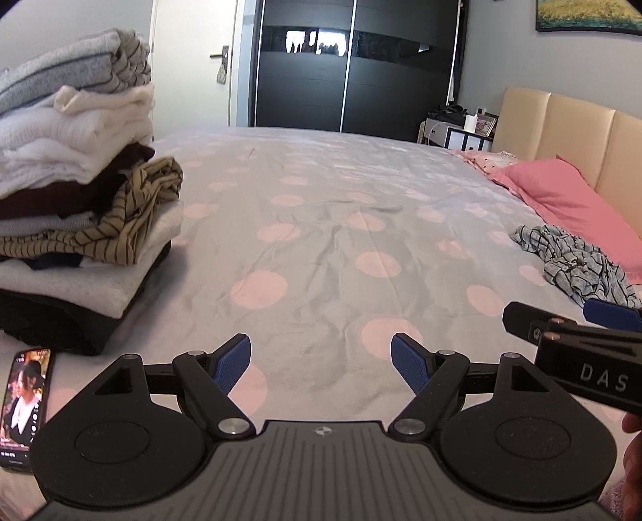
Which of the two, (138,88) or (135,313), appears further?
(135,313)

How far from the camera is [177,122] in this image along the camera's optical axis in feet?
7.236

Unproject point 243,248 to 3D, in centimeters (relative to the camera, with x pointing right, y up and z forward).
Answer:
(-12.3, 3.1, 45.5)

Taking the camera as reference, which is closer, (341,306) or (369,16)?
(341,306)

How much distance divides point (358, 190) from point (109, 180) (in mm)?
601

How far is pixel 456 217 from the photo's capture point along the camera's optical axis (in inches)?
26.41

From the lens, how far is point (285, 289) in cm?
38.2

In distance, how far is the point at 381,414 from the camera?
0.805ft

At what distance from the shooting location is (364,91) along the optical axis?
7.147 ft

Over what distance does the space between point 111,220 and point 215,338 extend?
0.539ft

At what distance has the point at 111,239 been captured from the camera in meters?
0.229

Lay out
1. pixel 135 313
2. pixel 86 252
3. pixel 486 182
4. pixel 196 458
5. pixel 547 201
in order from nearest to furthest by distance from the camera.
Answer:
pixel 196 458
pixel 86 252
pixel 135 313
pixel 547 201
pixel 486 182

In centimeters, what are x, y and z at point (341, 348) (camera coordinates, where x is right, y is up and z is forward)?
(1.9, -8.5, 30.9)

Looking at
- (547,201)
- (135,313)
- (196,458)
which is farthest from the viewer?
(547,201)

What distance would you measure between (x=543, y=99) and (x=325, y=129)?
1.763 m

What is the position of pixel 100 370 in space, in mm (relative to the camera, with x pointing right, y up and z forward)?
(-237, -110, 241)

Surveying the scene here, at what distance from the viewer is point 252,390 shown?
10.16 inches

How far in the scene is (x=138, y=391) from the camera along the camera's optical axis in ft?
0.217

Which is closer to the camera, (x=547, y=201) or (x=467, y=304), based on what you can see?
(x=467, y=304)

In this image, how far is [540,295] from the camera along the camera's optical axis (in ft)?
1.424

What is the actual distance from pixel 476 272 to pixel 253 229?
396mm

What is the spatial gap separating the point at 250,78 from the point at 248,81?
0.032 m

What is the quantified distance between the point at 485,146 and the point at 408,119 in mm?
857
